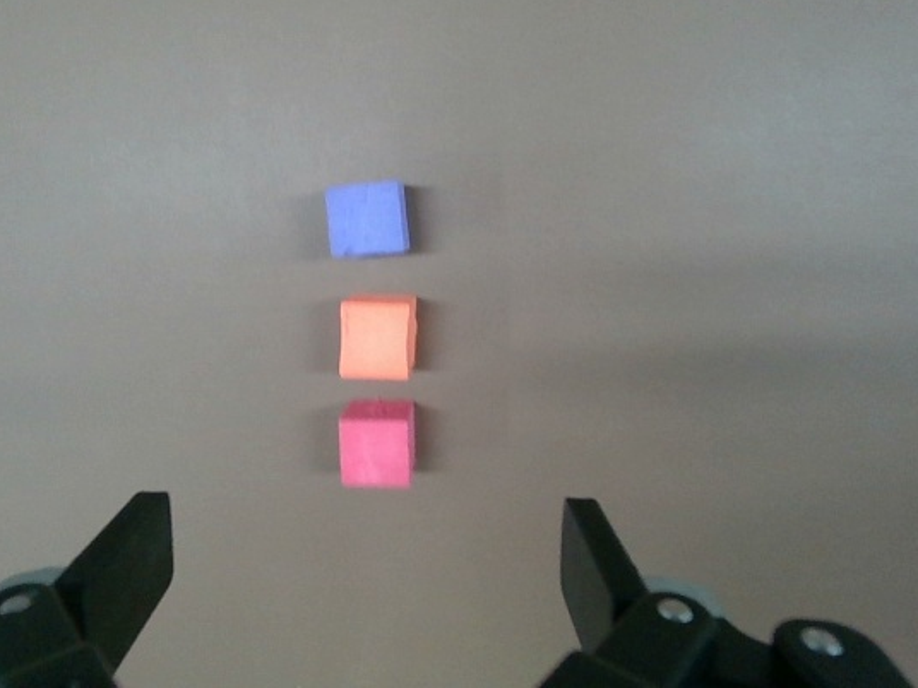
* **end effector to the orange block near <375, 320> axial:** 40.2 cm
